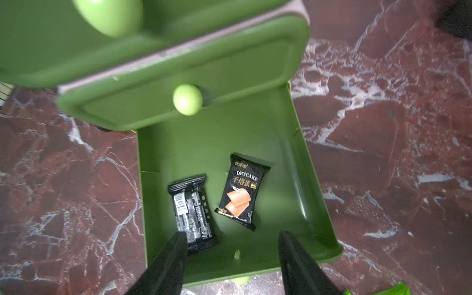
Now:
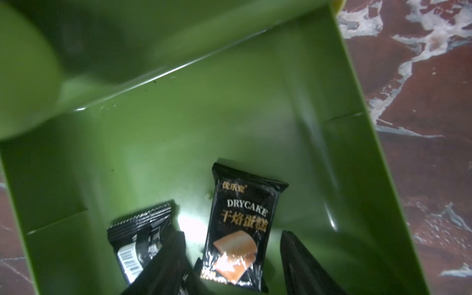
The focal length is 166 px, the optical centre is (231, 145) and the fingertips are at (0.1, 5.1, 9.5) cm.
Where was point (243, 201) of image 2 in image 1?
[245, 173]
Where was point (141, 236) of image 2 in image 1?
[187, 189]
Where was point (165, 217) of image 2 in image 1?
[201, 180]
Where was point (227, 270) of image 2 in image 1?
[233, 209]
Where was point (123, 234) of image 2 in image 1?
[177, 188]
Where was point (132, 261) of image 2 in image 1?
[182, 201]
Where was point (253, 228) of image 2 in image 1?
[249, 187]
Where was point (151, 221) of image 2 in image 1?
[193, 182]
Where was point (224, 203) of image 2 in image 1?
[235, 172]
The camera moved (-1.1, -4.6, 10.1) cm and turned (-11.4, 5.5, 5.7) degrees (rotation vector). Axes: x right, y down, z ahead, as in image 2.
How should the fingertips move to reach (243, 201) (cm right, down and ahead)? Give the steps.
In image 1: (245, 173)
Lens distortion: small
With the camera's turn undone = (245, 173) rotated by (11.4, -5.5, -5.7) degrees = (230, 139)
Parallax in y = 139 - 201 = -62 px
Pixels from centre = 139 - 145 = -6 px
Depth = (focal length * move down - pixels from centre * move ahead) / parallax = (166 * (-4.6) - (-6) * 10.1) / (-62) = (-763.6 - (-60.6)) / (-62) = -703 / (-62) = 11.3 cm
Right of the camera ≈ 0.8 cm
Down from the camera ≈ 3.6 cm
Offset = (right, down, depth) - fingertips = (0.8, 3.6, 11.3) - (0.1, 5.1, 9.5) = (0.7, -1.5, 1.8) cm
If I closed now, would that point be between the fingertips? no
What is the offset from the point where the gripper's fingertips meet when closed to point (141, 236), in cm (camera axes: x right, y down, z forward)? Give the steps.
In image 1: (187, 189)
Lens distortion: small
With the camera's turn undone = (187, 189) rotated by (11.4, -5.5, -5.7) degrees = (174, 161)
Parallax in y = 161 - 236 = -75 px
Pixels from centre = 161 - 145 = 16 px
Depth = (focal length * move down - pixels from centre * move ahead) / parallax = (166 * (-4.6) - 16 * 10.1) / (-75) = (-763.6 - 161.6) / (-75) = -925.2 / (-75) = 12.3 cm
Right of the camera ≈ -6.7 cm
Down from the camera ≈ 6.3 cm
Offset = (right, down, depth) - fingertips = (-6.7, 6.3, 12.3) - (0.1, 5.1, 9.5) = (-6.8, 1.2, 2.8) cm
If I closed now, would that point be between the fingertips? no
